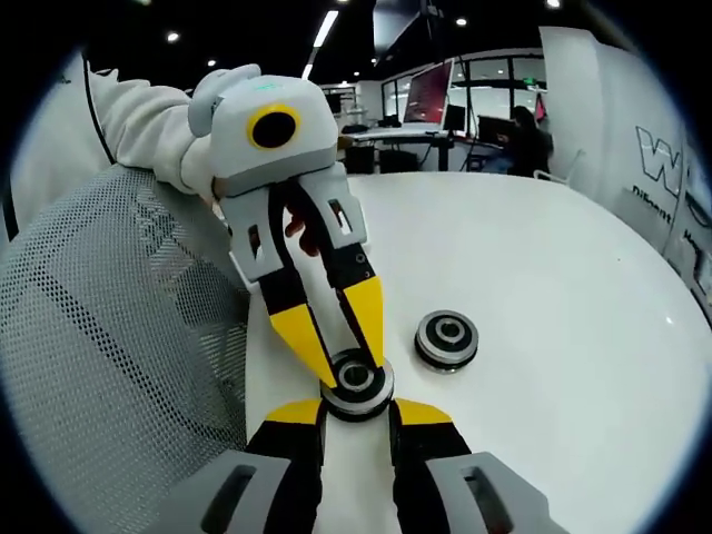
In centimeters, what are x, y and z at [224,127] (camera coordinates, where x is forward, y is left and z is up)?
(8.4, 6.8, 7.8)

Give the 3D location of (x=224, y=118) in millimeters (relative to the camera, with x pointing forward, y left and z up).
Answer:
(81, 67, 82)

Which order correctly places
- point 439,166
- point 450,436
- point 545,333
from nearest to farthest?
1. point 450,436
2. point 545,333
3. point 439,166

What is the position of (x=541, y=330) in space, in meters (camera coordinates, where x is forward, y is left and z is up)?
(0.154, -0.156, -0.041)

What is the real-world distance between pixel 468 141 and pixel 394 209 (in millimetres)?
1931

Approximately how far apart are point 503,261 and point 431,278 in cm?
10.0

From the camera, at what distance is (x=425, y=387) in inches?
5.23

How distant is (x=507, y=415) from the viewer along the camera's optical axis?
10.8 centimetres

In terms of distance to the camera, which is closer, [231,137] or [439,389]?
[231,137]

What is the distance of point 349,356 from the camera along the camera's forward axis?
0.444 ft

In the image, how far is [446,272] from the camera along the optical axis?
0.731 ft

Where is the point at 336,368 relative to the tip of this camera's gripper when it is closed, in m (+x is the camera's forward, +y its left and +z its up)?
(0.003, 0.017, 0.013)

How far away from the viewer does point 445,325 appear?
0.146 metres

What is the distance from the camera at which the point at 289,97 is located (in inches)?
3.42

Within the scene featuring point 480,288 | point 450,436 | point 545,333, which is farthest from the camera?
point 480,288

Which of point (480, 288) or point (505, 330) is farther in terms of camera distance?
point (480, 288)

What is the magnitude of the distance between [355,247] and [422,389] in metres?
0.096

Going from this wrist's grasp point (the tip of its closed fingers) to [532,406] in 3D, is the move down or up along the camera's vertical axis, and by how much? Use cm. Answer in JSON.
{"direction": "down", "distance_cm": 1.9}

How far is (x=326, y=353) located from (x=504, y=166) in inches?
85.48

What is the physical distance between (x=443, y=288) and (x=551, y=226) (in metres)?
0.319

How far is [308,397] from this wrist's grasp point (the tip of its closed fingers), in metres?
0.037

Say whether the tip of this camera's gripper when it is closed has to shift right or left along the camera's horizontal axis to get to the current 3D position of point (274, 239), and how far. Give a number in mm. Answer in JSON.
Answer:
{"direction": "left", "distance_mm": 53}

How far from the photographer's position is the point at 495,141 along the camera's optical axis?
164.1 centimetres

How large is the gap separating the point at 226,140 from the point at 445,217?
307 millimetres

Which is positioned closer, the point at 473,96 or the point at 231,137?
the point at 231,137

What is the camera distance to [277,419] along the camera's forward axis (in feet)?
0.261

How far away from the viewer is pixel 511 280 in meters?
0.207
